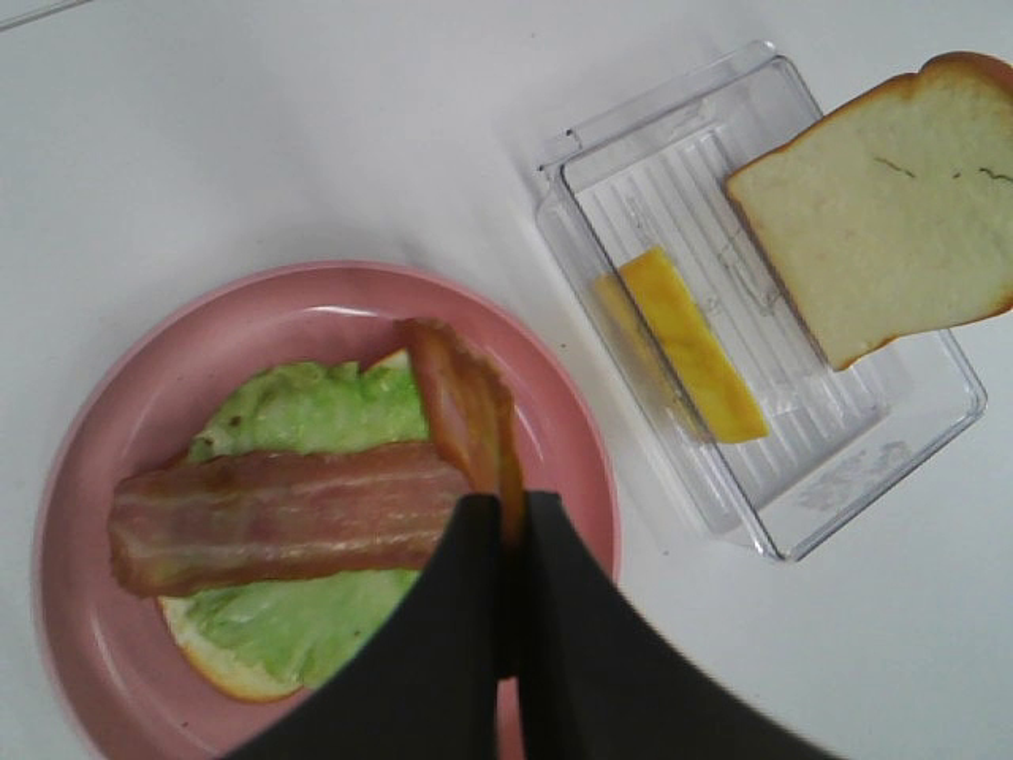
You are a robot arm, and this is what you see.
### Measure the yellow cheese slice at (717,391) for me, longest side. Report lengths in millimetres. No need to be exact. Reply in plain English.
79 mm or so.

